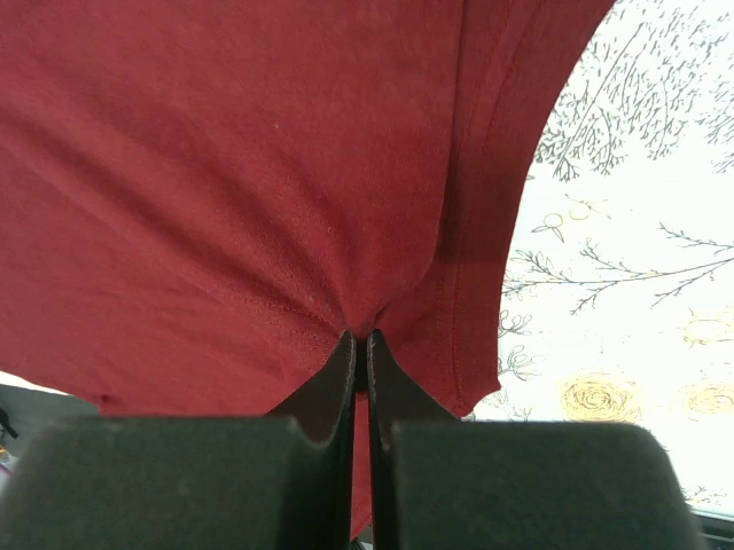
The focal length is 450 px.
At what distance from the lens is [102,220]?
0.699 ft

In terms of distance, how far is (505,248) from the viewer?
0.552 feet

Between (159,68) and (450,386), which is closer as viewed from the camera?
(159,68)

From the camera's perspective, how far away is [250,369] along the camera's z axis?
257mm

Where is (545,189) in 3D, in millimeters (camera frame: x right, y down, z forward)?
(61, -31, 153)

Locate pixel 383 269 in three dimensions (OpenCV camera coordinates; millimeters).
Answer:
(6, -4, 176)

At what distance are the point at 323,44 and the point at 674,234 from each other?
5.12 inches

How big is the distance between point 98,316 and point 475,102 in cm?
25.0

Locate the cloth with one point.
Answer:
(252, 185)

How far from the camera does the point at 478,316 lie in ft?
0.613

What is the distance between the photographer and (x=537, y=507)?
3.0 cm

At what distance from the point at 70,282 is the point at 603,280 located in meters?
0.277

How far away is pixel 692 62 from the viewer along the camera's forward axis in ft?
0.399

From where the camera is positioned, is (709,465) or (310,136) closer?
(310,136)

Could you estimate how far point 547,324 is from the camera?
18.4 centimetres

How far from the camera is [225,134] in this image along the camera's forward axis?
0.170 m

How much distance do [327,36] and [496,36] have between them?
0.051 metres

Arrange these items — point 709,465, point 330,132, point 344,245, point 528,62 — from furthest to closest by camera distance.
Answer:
point 709,465
point 344,245
point 330,132
point 528,62
